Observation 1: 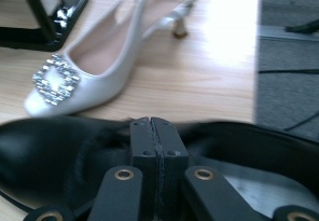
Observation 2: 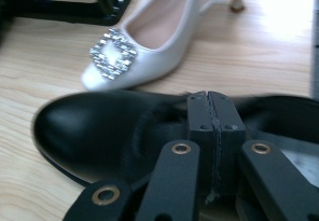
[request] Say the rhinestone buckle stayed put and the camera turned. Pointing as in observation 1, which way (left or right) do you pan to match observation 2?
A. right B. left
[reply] B
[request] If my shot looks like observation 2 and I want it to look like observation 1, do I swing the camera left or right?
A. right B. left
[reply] A
